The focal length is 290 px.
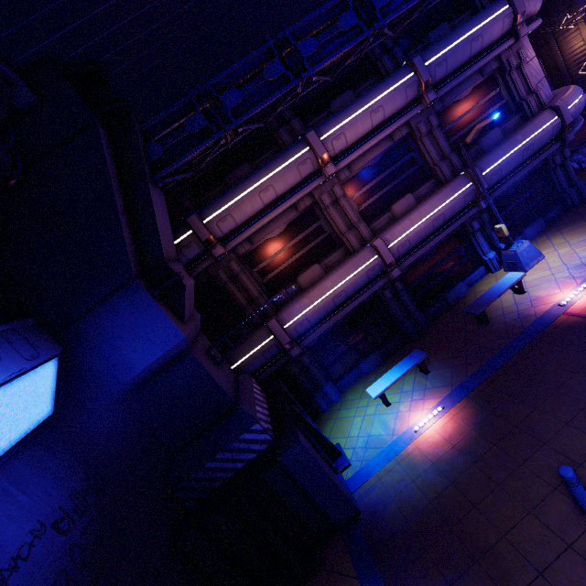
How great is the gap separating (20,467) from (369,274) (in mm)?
10687

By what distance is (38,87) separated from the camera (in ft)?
19.5

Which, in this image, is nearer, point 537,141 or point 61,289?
point 61,289

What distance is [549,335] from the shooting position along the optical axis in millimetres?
8812

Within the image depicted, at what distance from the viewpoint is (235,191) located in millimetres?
10156

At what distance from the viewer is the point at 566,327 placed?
342 inches

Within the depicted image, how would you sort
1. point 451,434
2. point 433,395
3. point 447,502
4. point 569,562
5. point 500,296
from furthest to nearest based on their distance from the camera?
point 500,296 > point 433,395 > point 451,434 > point 447,502 > point 569,562

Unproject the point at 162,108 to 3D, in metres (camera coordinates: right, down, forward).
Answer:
(-4.36, -6.16, 9.79)

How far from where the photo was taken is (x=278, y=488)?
24.5 ft

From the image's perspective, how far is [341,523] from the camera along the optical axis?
7750 millimetres

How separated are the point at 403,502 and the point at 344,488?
5.03ft

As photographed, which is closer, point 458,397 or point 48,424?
point 48,424

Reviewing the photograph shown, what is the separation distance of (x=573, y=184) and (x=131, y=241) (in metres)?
18.7

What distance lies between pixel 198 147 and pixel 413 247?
29.1ft

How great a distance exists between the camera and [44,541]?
482cm

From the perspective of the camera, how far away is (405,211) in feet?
40.4

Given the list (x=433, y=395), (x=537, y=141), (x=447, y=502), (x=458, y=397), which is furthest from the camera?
(x=537, y=141)

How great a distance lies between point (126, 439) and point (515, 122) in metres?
19.1

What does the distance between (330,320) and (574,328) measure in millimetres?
7389

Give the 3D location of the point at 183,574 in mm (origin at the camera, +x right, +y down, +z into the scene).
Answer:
(-2506, 6449, 6711)

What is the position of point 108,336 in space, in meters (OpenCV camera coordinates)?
(-4.21, 0.99, 6.68)

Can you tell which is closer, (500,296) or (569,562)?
(569,562)

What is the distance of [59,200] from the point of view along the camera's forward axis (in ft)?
20.4
